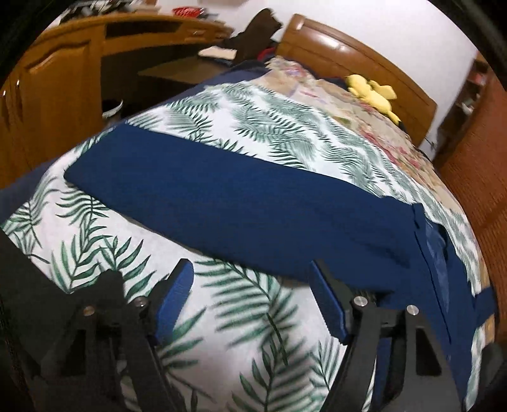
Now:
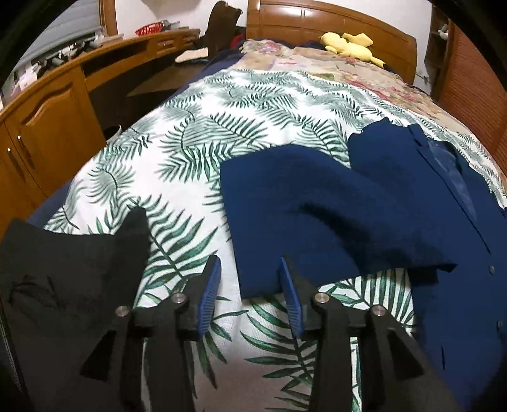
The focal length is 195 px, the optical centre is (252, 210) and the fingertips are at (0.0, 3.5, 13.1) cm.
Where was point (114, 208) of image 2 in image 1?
[84, 239]
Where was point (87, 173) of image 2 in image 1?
[63, 169]
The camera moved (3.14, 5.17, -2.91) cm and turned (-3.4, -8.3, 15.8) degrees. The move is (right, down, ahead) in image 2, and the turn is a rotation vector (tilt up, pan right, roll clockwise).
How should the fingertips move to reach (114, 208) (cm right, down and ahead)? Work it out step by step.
Match in image 1: (84, 239)
Lens distortion: too large to triangulate
Estimated depth ≈ 15.5 cm
Right of the camera ≈ -13.4 cm
Down from the camera ≈ -0.2 cm
Offset = (right, down, depth) - fingertips = (-13.4, -0.2, 15.5) - (0.0, 3.5, 13.1) = (-13.4, -3.7, 2.4) cm
Between the fingers? no
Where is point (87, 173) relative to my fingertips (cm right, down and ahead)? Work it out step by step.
Match in image 1: (63, 169)
Lens distortion: too large to triangulate
Estimated depth ≈ 18.8 cm
Right of the camera ≈ -22.0 cm
Down from the camera ≈ -5.0 cm
Offset = (right, down, depth) - fingertips = (-22.0, -5.0, 18.8) - (0.0, 3.5, 13.1) = (-22.0, -8.5, 5.7) cm
Between the fingers? no
